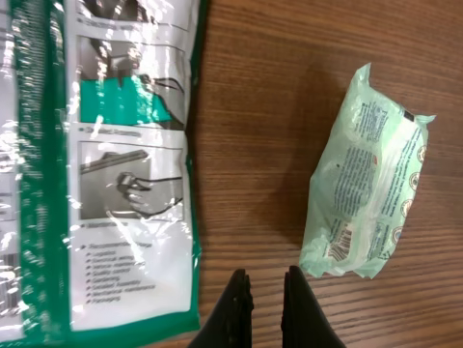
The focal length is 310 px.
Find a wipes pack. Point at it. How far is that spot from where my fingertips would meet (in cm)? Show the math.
Where the fingertips would meet: at (265, 285), depth ≈ 9.5 cm
Wipes pack: at (366, 177), depth ≈ 19.1 cm
Forward = object depth - fingertip depth = 19.1 - 9.5 = 9.6 cm
Right of the fingertips ≈ 6.0 cm
Down from the fingertips ≈ -3.2 cm
Total distance = sqrt(forward^2 + right^2 + down^2) = sqrt(9.6^2 + 6.0^2 + (-3.2)^2) = 11.8 cm
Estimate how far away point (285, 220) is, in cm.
20.8
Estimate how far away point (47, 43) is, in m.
0.14
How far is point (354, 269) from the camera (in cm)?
20.5
